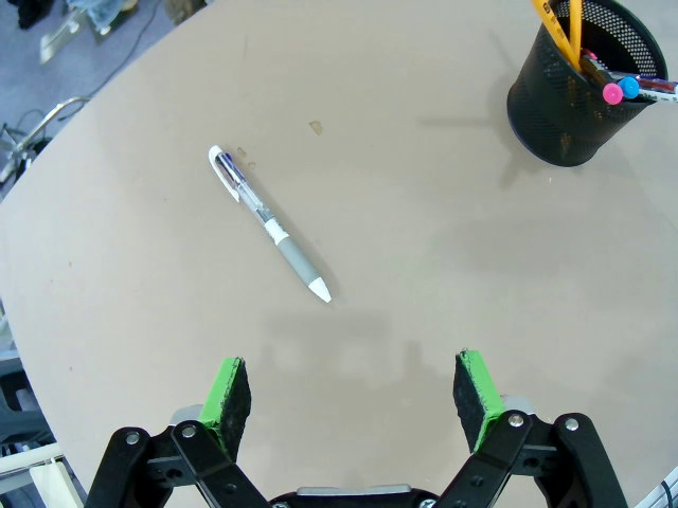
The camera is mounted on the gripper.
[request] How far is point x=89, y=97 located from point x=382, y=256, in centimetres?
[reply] 174
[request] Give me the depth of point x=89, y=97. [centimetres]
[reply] 135
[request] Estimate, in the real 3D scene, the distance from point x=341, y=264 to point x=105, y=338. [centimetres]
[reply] 20
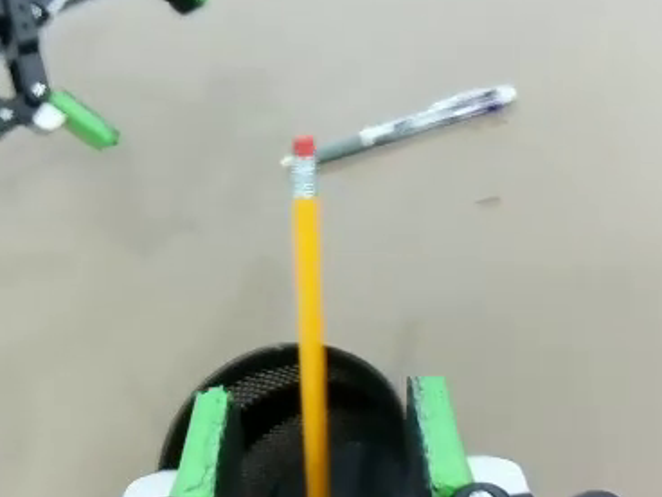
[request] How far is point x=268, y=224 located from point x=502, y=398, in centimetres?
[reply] 16
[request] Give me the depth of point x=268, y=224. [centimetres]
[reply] 37
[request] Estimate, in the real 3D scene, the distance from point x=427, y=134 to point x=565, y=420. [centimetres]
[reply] 18
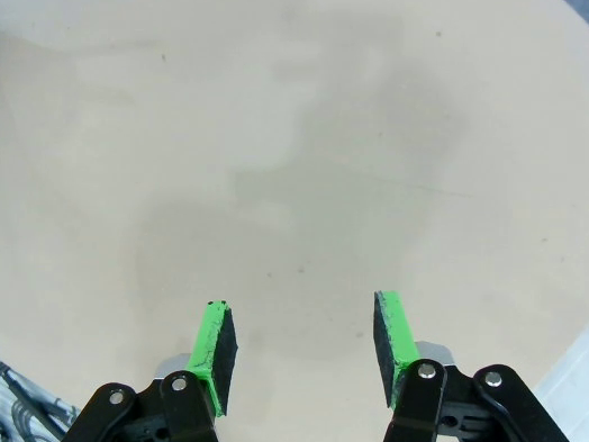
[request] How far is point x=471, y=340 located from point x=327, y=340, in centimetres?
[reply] 14
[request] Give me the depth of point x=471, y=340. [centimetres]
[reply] 35
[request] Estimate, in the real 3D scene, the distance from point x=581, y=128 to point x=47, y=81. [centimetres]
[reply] 44
